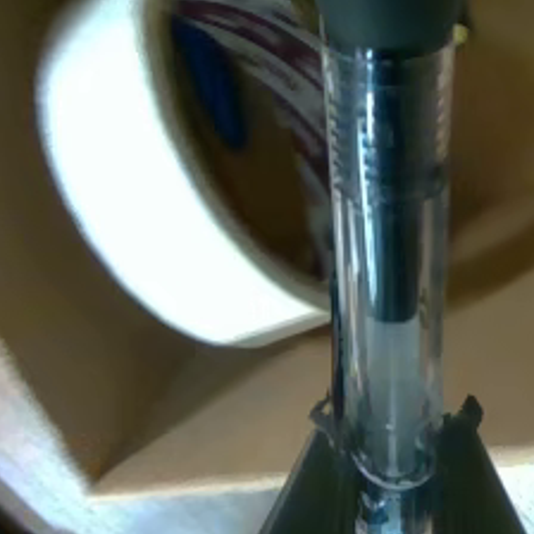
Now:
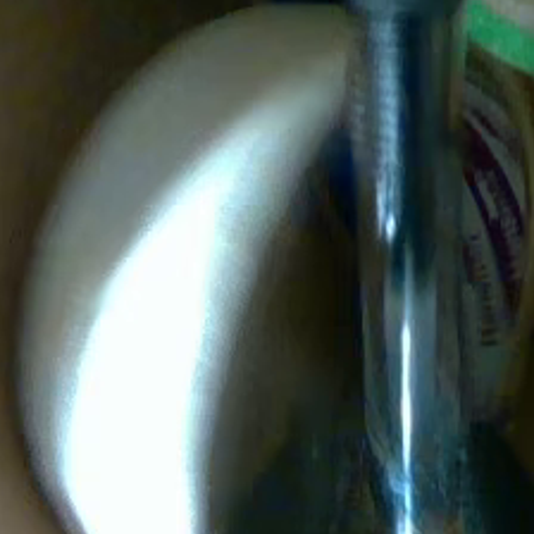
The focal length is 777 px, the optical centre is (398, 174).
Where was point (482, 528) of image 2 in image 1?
on the gripper
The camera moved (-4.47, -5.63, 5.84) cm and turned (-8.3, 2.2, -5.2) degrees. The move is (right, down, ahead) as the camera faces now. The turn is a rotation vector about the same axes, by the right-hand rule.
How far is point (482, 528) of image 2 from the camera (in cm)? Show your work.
In image 1: it moves with the camera, so can't triangulate
Depth by eye ≈ 6.9 cm
